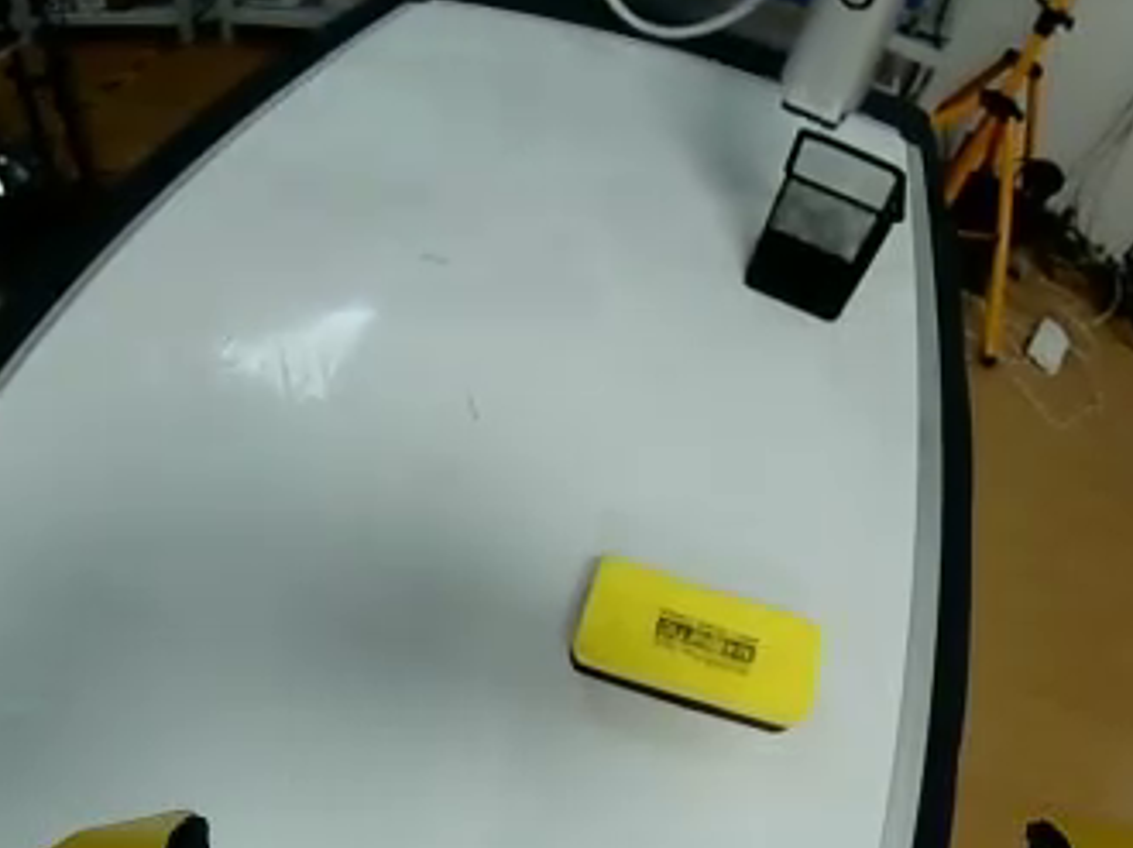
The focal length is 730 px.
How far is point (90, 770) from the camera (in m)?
0.25
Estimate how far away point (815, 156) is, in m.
0.42
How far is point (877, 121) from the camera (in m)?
0.67
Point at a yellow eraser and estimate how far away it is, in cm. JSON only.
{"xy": [719, 654], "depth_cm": 30.8}
